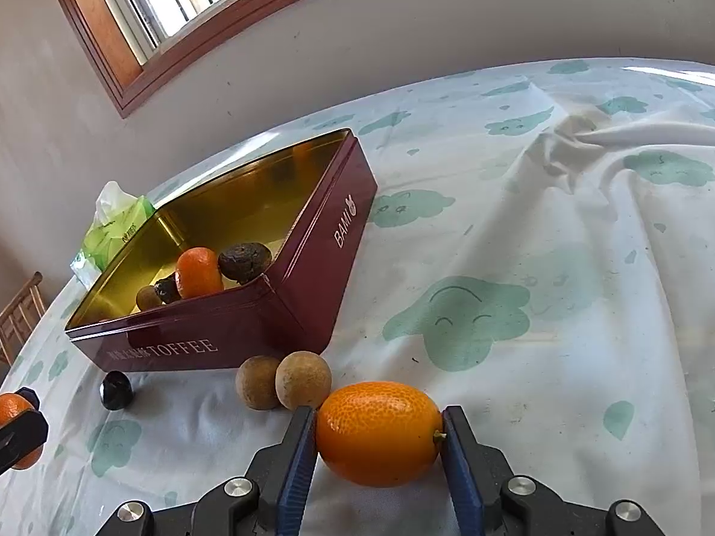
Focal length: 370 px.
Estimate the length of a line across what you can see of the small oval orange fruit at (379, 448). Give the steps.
Physical span ~ 3.3 cm
Opposite edges: (379, 381), (379, 487)
Span in the image = 487 - 381 = 106 px
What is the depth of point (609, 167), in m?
0.190
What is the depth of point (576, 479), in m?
0.096
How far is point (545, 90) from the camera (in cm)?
30.9
